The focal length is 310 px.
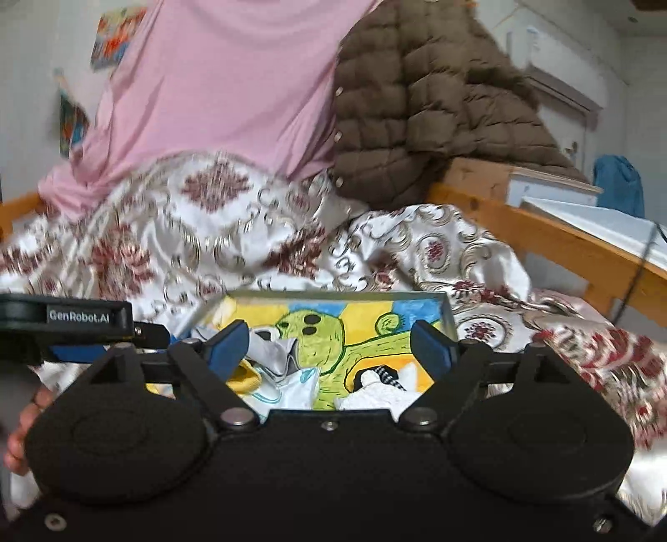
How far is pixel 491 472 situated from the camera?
0.041m

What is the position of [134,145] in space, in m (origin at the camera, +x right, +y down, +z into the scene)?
(-0.635, -0.384, 0.751)

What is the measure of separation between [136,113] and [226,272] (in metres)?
0.685

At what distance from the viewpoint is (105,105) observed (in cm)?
67.5

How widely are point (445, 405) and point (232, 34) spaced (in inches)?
44.33

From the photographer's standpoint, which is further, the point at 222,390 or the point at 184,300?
the point at 184,300

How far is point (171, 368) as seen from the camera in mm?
80

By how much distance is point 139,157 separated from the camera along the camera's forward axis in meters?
0.755

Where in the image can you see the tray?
(448, 316)

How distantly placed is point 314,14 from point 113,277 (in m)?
1.015

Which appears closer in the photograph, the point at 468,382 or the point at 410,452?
the point at 410,452

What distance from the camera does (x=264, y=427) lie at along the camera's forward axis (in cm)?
5.6

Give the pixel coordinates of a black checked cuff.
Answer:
(389, 376)

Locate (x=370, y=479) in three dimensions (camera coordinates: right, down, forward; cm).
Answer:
(0.5, 3.5, 4.3)

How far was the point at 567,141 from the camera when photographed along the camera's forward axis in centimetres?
127.2

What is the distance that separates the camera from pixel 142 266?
501 mm

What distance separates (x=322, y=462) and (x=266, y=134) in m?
0.995

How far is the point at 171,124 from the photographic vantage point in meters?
0.791

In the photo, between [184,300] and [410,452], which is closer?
[410,452]

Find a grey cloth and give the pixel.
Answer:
[275,346]
